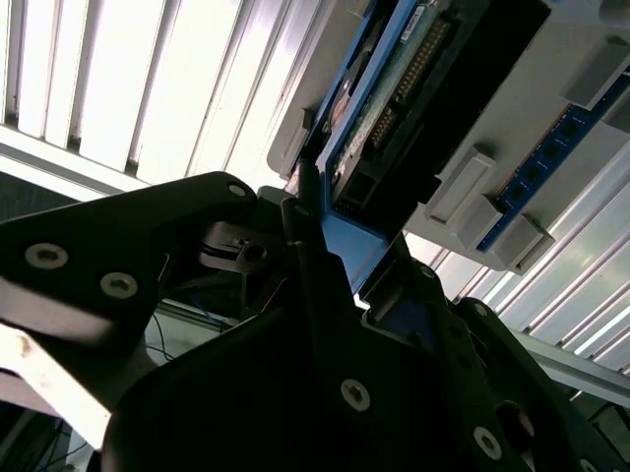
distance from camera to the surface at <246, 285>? 10.9 centimetres
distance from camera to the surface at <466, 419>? 6.8 centimetres
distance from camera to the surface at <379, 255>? 11.6 centimetres
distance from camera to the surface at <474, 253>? 29.6 centimetres
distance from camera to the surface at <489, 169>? 25.0 centimetres
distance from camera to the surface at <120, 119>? 25.4 centimetres
